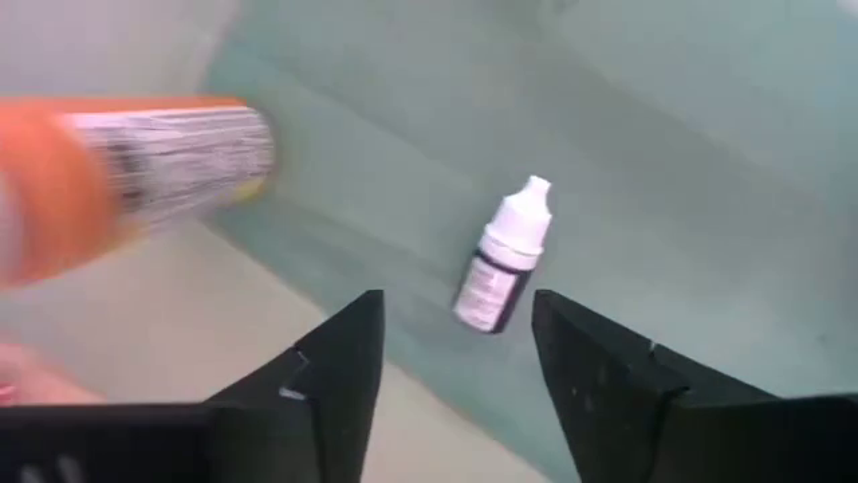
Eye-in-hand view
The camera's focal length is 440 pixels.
Input: What distance along the pointing axis separates the jaws from the small white bottle at <499, 259>? Answer in centimeters. Number only.
Output: 2.4
Input: What would it take, sideways and vertically, for the arm to point at the small white bottle at <499, 259>? Answer in centimeters. Number only. Count right and down as positive.
Output: (1.0, -0.5)
